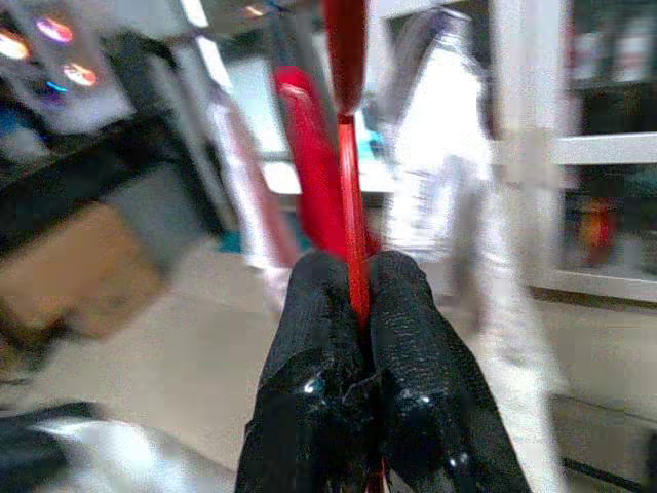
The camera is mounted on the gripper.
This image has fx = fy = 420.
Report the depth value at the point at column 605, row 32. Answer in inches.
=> 32.9 inches
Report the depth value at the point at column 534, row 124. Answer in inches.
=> 35.3 inches
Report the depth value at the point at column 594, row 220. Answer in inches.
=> 39.0 inches
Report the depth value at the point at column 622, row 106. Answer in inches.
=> 33.6 inches
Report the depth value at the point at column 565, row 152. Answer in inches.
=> 35.4 inches
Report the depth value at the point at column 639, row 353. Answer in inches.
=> 36.5 inches
